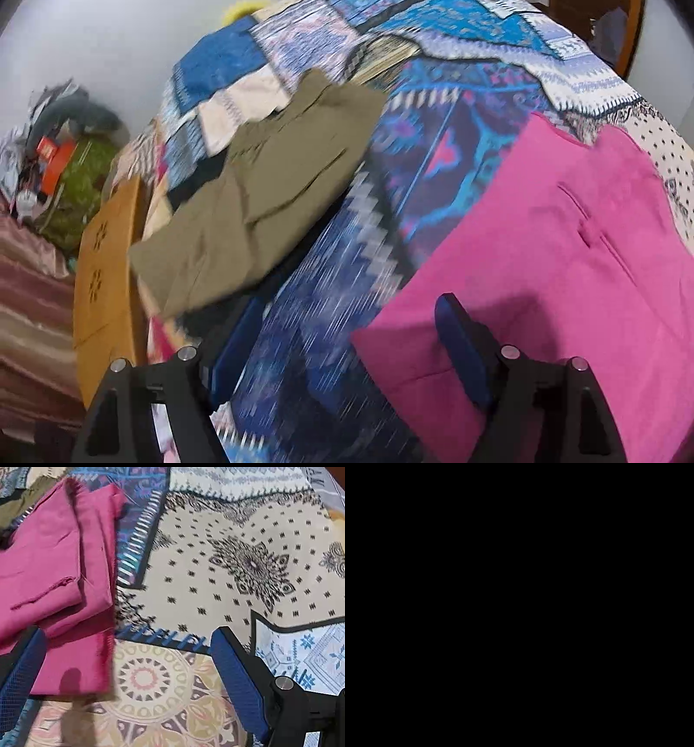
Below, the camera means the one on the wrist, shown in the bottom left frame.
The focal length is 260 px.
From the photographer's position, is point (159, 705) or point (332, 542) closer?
point (159, 705)

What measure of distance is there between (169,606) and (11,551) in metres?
0.163

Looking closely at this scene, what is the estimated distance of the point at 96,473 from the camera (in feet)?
1.169

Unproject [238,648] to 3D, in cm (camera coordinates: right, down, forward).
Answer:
(2.6, 1.7, 10.0)

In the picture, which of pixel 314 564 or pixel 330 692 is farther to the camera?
pixel 314 564

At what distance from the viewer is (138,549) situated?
239mm

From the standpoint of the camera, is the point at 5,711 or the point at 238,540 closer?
the point at 5,711

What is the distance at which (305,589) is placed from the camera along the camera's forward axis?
24.5 cm

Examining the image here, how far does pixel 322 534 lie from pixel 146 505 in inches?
9.11

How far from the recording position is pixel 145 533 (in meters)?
0.260

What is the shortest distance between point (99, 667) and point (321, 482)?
1.484ft

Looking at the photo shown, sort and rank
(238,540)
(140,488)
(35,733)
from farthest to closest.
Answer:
(140,488) → (238,540) → (35,733)

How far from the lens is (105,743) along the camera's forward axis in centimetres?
12.1

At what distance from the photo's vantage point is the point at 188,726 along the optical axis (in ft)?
0.451

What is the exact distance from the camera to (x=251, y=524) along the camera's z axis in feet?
1.028

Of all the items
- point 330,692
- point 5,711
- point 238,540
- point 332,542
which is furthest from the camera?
point 238,540

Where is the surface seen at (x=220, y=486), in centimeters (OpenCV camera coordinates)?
(7.9, -18.0, 36.3)

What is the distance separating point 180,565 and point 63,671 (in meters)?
0.135

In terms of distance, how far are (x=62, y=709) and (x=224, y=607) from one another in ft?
0.455

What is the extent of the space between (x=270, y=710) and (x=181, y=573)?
0.159m

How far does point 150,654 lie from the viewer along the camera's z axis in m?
0.163

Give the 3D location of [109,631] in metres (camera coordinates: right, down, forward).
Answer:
(-0.041, 0.017, 0.168)

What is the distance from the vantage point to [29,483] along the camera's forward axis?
56.1 cm
